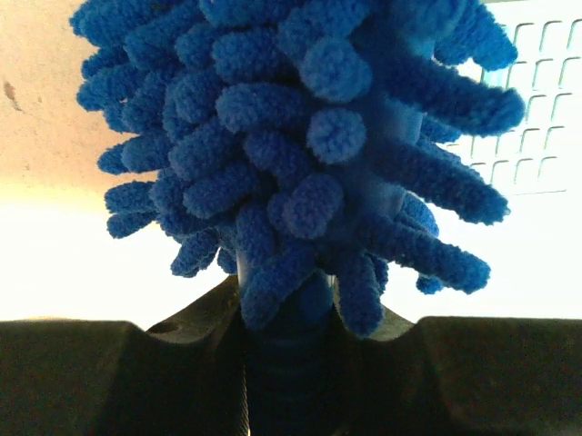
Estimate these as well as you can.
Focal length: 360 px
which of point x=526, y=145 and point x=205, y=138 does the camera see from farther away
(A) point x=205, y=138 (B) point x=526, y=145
B
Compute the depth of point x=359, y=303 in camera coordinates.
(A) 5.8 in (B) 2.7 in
B
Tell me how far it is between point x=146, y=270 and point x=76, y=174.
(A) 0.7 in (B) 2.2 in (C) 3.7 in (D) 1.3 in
B
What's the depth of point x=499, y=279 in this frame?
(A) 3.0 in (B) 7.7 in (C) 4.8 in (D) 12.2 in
B
